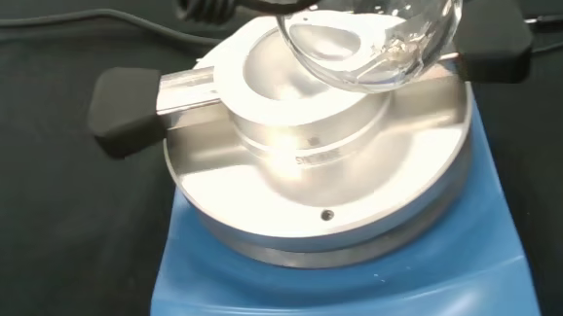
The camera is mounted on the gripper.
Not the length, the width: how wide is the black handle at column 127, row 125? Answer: 2.8 cm
